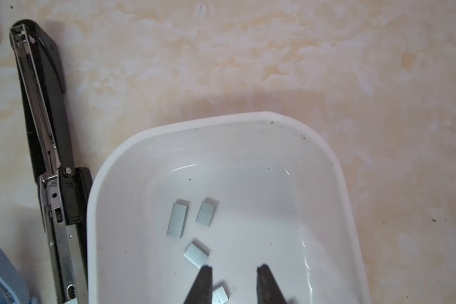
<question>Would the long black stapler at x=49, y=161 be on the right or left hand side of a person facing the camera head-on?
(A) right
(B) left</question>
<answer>A</answer>
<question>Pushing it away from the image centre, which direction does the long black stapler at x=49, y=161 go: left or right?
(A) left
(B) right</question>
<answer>A</answer>
